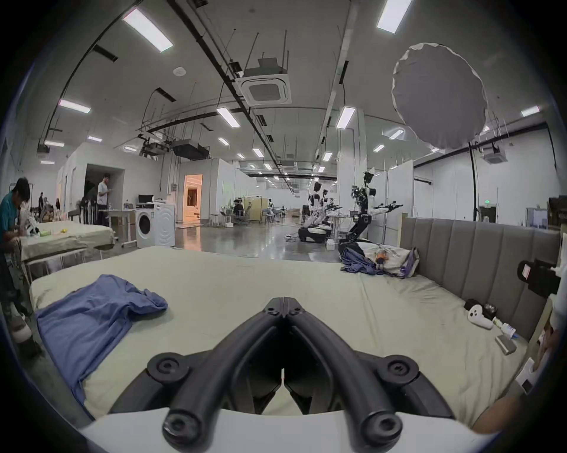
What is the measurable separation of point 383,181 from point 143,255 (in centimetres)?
411.9

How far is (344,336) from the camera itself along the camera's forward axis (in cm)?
37.7

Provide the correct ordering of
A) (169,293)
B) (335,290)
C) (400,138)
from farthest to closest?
(400,138), (335,290), (169,293)

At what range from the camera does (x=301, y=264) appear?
1053 mm

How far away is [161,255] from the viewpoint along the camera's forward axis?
0.946 metres

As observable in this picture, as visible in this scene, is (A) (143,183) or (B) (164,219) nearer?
(B) (164,219)

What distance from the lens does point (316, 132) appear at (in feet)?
22.448

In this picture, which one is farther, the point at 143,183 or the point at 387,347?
the point at 143,183

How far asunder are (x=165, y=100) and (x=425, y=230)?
8187 mm

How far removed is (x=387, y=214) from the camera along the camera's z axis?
124.14 inches

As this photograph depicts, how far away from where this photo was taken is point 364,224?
2.565 meters

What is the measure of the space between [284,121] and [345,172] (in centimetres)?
363.1

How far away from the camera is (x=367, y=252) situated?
103.7 centimetres

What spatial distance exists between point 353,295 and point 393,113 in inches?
296.73

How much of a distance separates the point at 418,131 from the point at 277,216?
6.605 m

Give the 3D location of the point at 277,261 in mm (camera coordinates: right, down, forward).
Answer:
(-42, 223, 1078)

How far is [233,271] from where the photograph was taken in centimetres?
83.8

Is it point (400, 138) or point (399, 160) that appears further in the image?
point (399, 160)

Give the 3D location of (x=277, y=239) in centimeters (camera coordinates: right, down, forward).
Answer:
(-16.1, 34.5, 455.1)

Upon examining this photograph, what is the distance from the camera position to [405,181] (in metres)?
2.354

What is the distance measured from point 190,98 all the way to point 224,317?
722.1 cm

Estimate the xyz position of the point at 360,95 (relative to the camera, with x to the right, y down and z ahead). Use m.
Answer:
(2.716, -4.695, 4.334)

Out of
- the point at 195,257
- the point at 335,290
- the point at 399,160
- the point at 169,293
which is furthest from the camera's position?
the point at 399,160
